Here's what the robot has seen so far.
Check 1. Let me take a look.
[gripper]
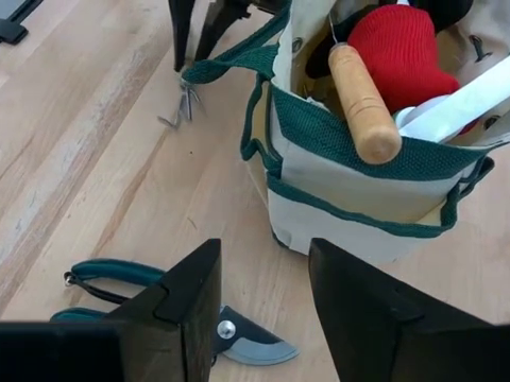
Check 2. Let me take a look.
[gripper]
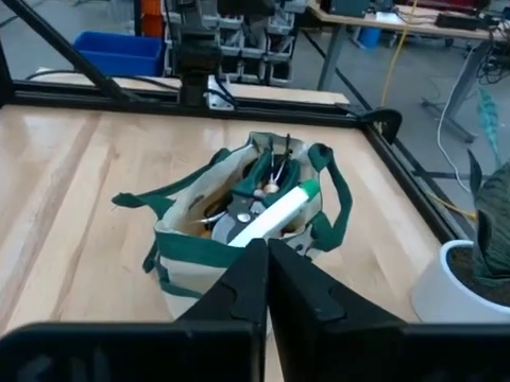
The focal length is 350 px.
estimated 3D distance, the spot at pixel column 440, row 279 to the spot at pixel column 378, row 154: 35.5 cm
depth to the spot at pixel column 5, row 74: 59.9 cm
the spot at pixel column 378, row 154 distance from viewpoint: 68.4 cm
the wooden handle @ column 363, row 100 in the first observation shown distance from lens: 14.7 cm
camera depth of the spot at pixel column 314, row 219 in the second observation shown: 28.1 cm
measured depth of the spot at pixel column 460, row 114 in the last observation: 301.2 cm
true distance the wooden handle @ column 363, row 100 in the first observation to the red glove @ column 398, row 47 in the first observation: 7.1 cm
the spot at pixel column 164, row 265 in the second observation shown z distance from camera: 26.6 cm
